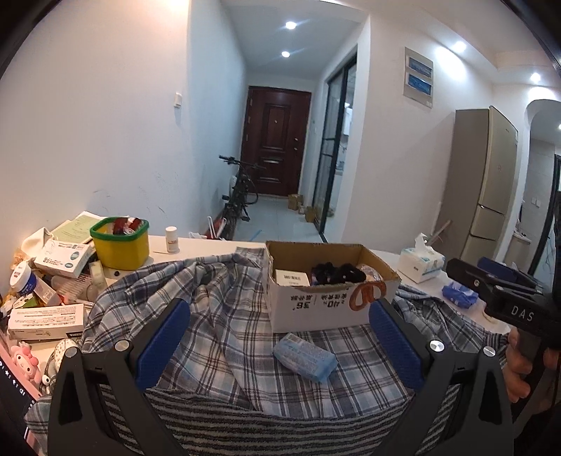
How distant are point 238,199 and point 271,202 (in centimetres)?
155.4

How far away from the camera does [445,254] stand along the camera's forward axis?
1.48 m

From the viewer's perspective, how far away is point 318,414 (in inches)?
7.15

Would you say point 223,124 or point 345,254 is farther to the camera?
point 223,124

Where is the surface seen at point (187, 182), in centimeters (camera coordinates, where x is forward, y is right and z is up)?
(149.0, -70.5, 41.4)

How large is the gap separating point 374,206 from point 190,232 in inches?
59.99

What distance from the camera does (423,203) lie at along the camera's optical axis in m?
1.59

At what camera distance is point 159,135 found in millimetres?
936

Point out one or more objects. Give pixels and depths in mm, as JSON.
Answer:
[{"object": "small white box", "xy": [292, 277], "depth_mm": 327}, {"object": "crumpled plaid shirt", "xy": [217, 316], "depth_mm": 295}, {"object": "yellow tub", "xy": [120, 242], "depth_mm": 344}, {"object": "white pill bottle", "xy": [172, 239], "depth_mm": 480}, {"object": "blue tissue packet", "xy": [304, 356], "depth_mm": 239}, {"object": "open cardboard box", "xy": [316, 309], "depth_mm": 299}]

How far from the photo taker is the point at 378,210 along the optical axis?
1608mm

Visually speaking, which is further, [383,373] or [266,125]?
[266,125]

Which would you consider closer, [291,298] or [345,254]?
[291,298]

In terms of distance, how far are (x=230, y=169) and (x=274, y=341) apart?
314.8 cm

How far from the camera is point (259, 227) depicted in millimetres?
2716

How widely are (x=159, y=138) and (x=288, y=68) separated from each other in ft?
10.23

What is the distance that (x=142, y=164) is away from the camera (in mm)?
850

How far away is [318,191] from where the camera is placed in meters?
3.02

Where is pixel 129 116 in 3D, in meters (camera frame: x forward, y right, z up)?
(0.636, -0.638, 0.509)
